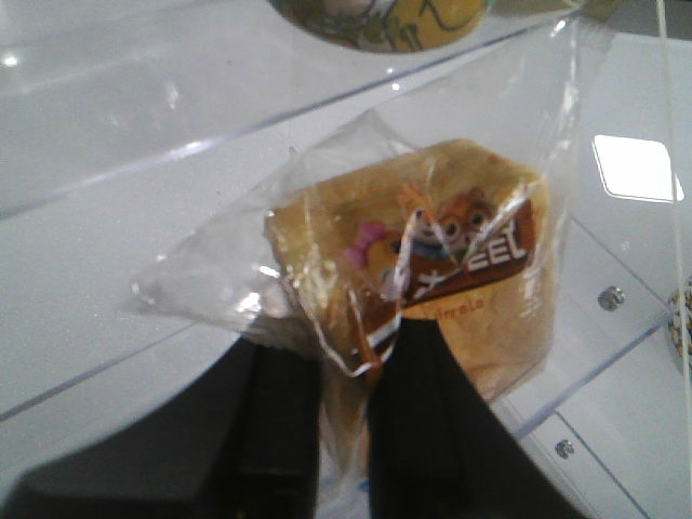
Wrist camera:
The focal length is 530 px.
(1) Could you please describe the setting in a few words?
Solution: Clear plastic shelves or bins
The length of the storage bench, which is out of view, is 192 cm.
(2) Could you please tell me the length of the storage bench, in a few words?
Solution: 192 cm
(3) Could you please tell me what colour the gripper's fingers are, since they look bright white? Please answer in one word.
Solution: Black
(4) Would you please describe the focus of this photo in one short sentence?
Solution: The photo is somewhat blurry, especially around the dark gripper at the bottom.
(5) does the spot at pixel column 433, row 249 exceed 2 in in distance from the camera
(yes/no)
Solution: Yes
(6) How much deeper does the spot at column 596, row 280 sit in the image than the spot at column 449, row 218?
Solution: 8.9 in
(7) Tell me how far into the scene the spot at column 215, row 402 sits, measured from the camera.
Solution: 3.2 in
